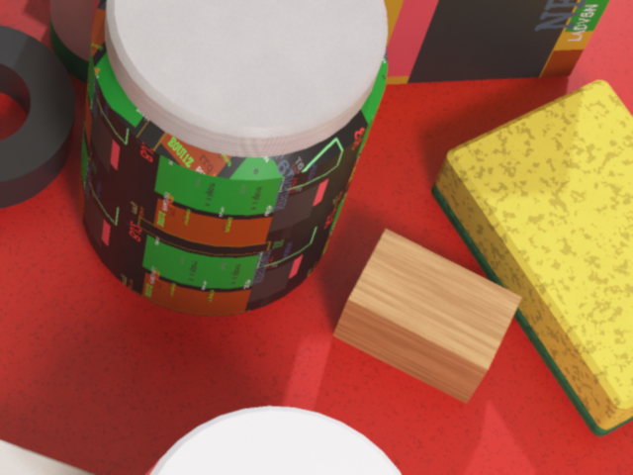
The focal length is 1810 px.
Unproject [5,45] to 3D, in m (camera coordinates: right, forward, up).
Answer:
(-0.104, 0.606, 0.064)

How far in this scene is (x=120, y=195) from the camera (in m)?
0.542

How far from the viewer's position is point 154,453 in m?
0.570

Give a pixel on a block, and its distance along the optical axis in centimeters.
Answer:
[426, 316], 57.4 centimeters

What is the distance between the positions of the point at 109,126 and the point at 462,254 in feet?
0.504

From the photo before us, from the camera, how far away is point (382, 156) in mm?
632

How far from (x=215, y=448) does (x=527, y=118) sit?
0.662 ft

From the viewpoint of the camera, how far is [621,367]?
578 mm

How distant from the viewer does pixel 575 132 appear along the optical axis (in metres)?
0.615

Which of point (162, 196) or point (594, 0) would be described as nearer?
point (162, 196)

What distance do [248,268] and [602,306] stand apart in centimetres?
11.8

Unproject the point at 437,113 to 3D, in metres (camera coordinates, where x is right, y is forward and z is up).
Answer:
(0.043, 0.643, 0.044)

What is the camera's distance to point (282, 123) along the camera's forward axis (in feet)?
1.614

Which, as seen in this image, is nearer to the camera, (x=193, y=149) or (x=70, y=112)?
(x=193, y=149)

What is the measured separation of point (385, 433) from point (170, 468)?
13.8cm

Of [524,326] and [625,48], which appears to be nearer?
[524,326]

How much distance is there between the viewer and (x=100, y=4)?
0.523m

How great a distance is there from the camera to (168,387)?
58.1 centimetres
